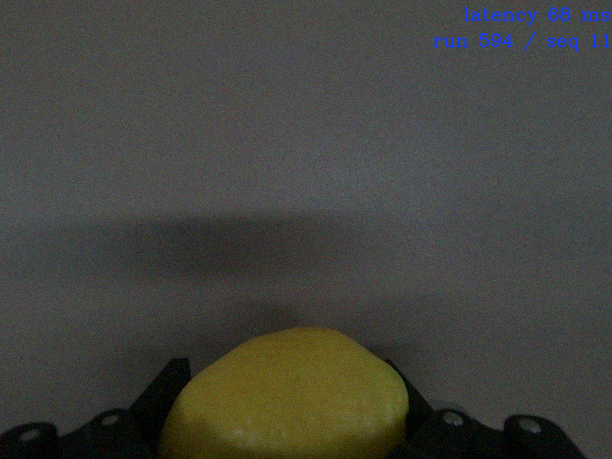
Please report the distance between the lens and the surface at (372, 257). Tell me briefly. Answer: Its depth is about 178 mm.
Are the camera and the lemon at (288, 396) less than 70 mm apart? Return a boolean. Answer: False
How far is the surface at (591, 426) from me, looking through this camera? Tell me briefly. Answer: Looks like 181 mm.
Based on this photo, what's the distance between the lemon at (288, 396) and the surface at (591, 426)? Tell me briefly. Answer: I get 170 mm.
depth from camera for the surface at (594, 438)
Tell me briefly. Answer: About 182 mm.
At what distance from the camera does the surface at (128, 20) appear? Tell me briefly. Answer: It's about 174 mm away.
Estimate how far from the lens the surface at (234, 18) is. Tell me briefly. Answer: It's roughly 174 mm from the lens.
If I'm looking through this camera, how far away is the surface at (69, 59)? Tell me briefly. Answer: I'd say 175 mm.
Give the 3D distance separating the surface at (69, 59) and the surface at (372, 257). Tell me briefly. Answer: 173 mm
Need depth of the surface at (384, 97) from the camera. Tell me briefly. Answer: 174 mm, roughly.
